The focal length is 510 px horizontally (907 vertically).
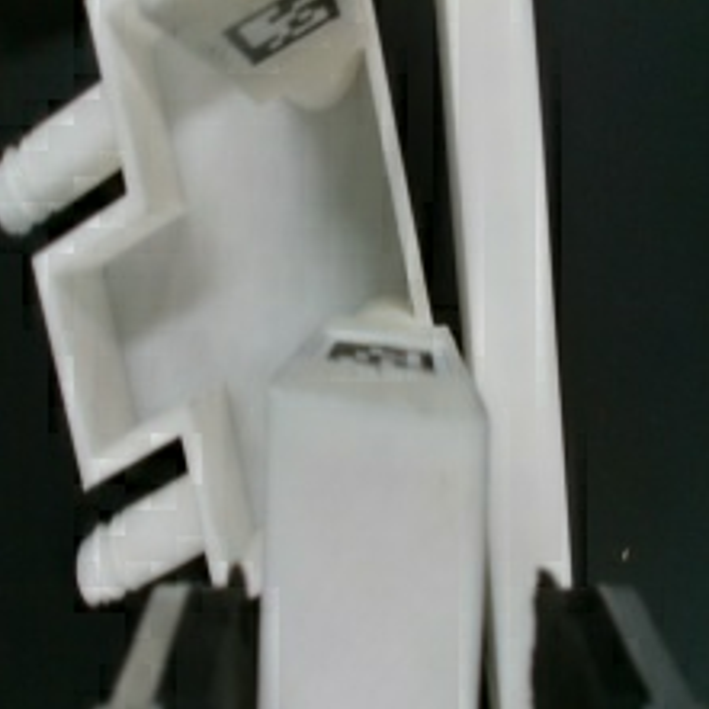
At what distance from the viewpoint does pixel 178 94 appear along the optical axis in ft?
0.52

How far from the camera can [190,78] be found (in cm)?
15.9

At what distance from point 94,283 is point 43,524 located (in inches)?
2.20

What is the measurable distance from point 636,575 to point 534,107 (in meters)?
0.09

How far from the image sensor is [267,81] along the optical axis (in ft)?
0.39

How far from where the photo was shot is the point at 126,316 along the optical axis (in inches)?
6.56

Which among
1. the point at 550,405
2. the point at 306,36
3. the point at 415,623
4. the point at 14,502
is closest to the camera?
the point at 415,623

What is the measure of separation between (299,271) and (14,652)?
0.13m

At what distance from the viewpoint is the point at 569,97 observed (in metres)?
0.15

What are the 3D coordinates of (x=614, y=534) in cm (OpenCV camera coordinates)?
(8.1, 3.2, 15.8)

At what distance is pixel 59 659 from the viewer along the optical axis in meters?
0.18

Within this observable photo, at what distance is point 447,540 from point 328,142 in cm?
10.4

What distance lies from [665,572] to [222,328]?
0.15 metres

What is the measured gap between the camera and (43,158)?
150 millimetres

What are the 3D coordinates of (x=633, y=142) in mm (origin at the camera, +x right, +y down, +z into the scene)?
(82, -35, 148)

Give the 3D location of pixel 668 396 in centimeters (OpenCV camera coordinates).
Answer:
(9.5, 0.7, 15.3)

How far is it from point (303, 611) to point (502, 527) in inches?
3.05

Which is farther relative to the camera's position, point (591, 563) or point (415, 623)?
point (591, 563)

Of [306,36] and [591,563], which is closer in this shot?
[306,36]

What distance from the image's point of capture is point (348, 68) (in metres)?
0.14

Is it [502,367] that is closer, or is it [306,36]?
[306,36]

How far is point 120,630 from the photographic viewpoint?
17.9 centimetres

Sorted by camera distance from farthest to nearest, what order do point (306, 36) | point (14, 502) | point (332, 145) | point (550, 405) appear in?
1. point (14, 502)
2. point (332, 145)
3. point (550, 405)
4. point (306, 36)
